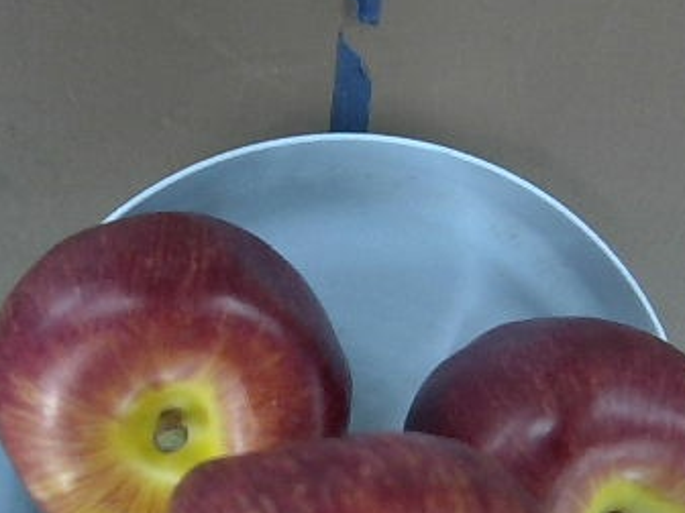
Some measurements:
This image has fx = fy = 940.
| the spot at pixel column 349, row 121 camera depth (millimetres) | 245 |
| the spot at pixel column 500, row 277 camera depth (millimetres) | 247 |
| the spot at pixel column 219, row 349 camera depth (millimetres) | 178 |
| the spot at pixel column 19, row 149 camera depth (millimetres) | 238 |
